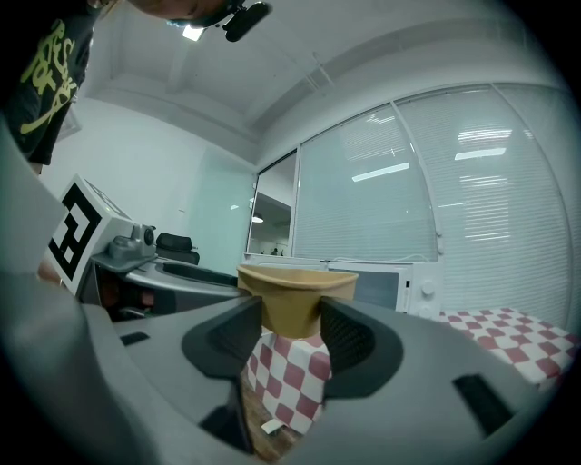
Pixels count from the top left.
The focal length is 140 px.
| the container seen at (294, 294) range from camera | 0.10 m |
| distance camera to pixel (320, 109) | 1.39 m |
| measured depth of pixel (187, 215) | 1.39 m |
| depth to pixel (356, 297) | 0.68 m |
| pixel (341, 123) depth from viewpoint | 1.13 m |
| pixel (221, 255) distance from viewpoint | 1.62 m |
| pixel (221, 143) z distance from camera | 1.83 m |
